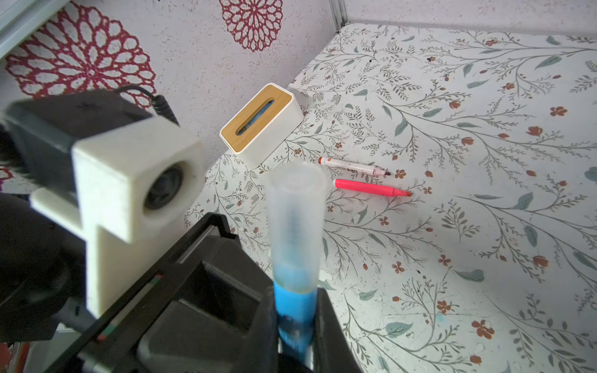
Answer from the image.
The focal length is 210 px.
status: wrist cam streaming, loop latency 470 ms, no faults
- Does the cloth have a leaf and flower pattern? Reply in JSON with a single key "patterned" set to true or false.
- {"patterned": true}
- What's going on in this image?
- A black gripper is holding a frosted, blue-ended cylindrical object above a floral-patterned surface with two pens and a small white box on it.
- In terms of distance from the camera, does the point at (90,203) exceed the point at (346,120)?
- no
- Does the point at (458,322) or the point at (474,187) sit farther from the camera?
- the point at (474,187)
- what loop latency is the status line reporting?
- 470 ms
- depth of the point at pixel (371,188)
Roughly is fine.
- around 33cm
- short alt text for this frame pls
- Gripper over a floral-patterned surface
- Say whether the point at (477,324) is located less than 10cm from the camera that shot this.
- no
